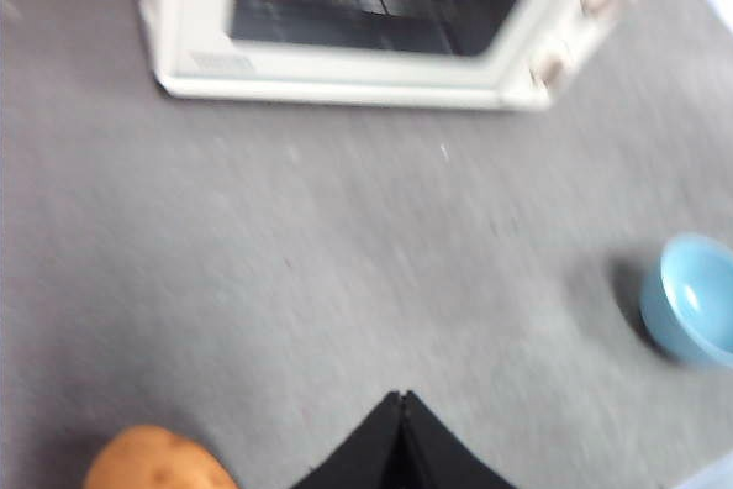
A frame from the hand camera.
Query: my fingertips and the potato at pixel x=151, y=474: how far apart?
A: 18.9 cm
B: 9.9 cm
Result: A: 18.9 cm
